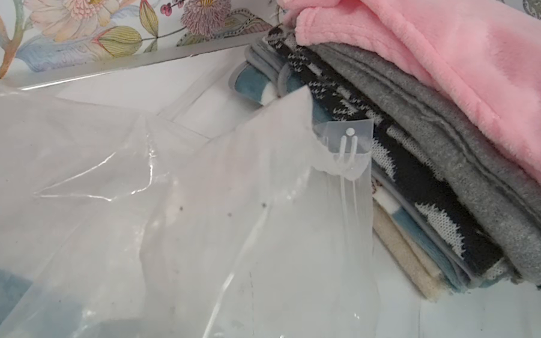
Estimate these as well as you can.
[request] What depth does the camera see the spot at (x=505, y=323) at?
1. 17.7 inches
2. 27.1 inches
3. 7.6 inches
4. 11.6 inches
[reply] 1
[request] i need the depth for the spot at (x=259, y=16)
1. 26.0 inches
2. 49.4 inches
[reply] 1
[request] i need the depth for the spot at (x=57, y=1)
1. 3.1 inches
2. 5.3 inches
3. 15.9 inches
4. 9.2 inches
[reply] 3
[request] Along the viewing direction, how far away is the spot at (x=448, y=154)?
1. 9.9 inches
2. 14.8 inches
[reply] 2
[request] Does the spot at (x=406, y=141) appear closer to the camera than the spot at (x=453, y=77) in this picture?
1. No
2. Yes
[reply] 1
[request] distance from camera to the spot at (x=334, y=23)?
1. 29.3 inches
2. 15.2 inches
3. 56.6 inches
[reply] 2
